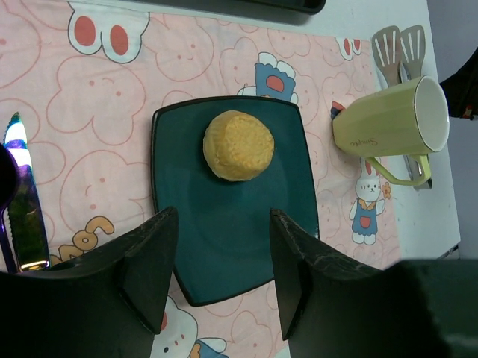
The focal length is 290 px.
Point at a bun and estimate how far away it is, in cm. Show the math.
Pixel: (238, 145)
Edges: (204, 136), (272, 158)
Span in the image = sqrt((272 - 204)**2 + (158 - 136)**2) = 71 px
Physical span ~ 6.5 cm
Depth = focal length * physical span / span in the image = 290 * 6.5 / 71 = 26.5 cm
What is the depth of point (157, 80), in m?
0.259
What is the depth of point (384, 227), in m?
0.451
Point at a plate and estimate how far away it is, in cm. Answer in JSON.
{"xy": [224, 246], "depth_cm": 27.2}
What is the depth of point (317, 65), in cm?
38.1
